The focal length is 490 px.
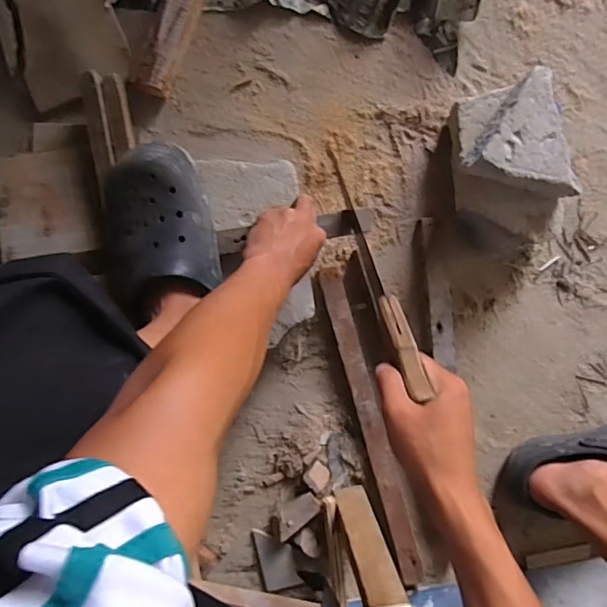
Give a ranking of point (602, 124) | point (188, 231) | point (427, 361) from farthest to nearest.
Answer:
point (602, 124), point (188, 231), point (427, 361)

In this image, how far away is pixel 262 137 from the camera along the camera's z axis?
679 mm

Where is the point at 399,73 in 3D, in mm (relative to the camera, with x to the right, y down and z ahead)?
(135, -327, 681)

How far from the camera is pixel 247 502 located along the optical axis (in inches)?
27.37

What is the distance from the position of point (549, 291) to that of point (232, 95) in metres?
0.527

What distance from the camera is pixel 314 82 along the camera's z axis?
0.677 m

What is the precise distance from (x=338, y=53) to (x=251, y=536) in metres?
0.683

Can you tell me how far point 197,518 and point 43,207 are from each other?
547mm

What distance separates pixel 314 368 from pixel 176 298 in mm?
260

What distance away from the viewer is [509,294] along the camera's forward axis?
0.700 meters

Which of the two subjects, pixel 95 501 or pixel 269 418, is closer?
pixel 95 501

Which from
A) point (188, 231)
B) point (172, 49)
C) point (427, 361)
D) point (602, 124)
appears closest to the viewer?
point (427, 361)

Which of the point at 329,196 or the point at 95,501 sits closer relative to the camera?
the point at 95,501

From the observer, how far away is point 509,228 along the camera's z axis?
2.069 feet

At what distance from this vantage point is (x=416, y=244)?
0.679 meters

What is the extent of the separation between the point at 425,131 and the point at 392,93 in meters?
0.071

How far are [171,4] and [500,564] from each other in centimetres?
70.6

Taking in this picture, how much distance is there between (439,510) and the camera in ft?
1.215

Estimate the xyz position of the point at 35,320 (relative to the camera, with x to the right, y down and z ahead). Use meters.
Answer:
(-0.170, 0.010, 0.309)

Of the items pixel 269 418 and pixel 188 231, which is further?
pixel 269 418

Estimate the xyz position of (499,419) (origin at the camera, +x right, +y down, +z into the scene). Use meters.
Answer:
(0.274, 0.161, 0.707)

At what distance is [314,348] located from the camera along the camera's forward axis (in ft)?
2.264

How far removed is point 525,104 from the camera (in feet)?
1.788
